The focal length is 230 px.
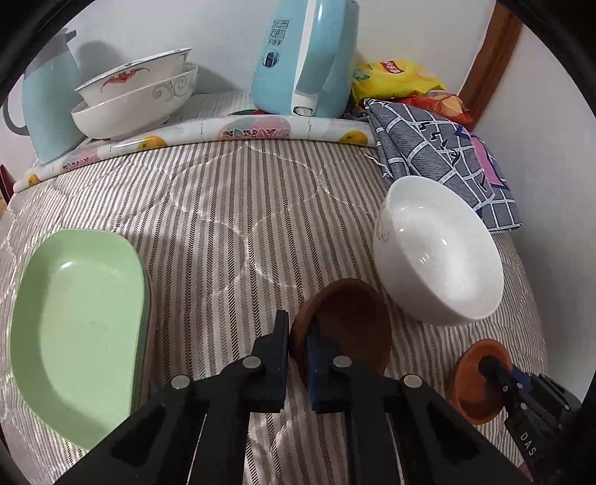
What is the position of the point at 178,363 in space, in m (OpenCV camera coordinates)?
(-0.075, 0.067, 0.123)

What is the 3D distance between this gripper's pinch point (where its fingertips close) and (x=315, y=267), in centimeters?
5.3

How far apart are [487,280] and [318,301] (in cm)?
14.8

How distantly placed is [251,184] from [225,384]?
0.181 metres

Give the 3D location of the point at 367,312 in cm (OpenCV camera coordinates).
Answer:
(4.3, 3.1, 12.8)

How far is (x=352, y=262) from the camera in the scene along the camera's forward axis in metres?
0.180

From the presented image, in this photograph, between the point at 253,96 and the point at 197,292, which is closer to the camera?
the point at 197,292

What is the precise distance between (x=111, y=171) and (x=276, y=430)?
0.306 m

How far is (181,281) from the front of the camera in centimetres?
15.0

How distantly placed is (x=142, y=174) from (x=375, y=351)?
10.55 inches

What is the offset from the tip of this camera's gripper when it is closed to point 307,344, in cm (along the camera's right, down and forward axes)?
(0.6, 0.1, -4.0)

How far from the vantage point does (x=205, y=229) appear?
0.174 meters

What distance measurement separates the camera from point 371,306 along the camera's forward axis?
0.126m

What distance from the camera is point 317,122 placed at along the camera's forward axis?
0.767 ft

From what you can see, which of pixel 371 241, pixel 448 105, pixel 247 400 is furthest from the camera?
pixel 448 105

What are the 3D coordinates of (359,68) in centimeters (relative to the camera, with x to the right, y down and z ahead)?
(11.2, -32.8, 27.8)

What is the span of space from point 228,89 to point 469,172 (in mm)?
424

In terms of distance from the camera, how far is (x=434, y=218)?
175mm

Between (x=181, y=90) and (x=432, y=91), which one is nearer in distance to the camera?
(x=181, y=90)

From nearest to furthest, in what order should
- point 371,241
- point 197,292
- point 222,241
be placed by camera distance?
point 197,292 → point 222,241 → point 371,241

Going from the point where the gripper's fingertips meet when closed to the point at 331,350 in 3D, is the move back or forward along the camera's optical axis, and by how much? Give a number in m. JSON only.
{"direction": "back", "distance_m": 0.046}

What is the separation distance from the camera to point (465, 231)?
165 millimetres

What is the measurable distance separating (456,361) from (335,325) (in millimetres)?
131

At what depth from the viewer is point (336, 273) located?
0.173 metres

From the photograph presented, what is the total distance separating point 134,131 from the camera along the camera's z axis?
19.7 cm

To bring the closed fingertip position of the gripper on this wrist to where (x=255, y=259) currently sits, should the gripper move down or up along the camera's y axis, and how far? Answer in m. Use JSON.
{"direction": "up", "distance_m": 0.035}

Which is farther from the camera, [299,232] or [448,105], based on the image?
[448,105]
